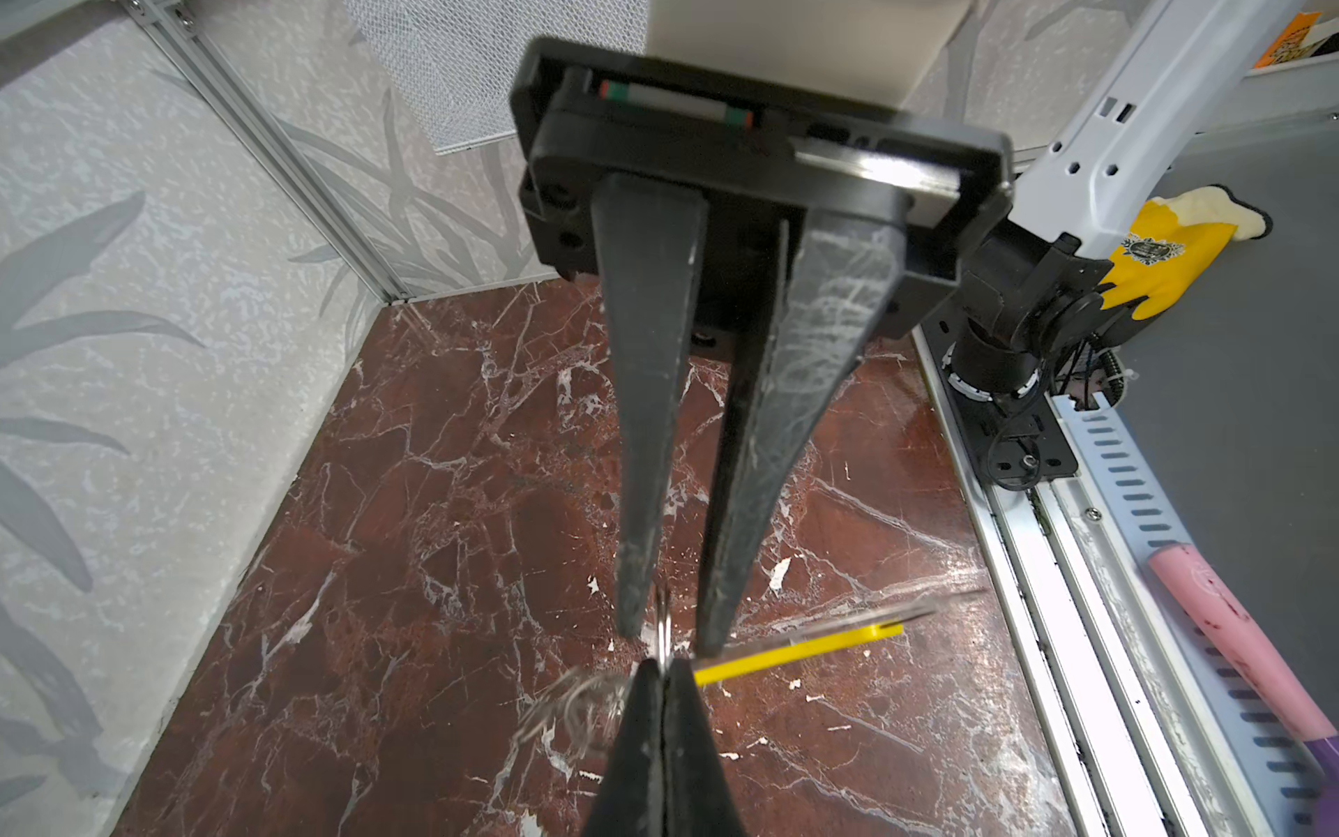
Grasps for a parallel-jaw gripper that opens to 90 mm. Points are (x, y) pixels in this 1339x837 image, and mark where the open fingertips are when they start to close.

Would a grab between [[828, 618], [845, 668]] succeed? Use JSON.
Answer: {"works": true}

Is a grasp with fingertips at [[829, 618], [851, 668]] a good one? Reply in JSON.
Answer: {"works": true}

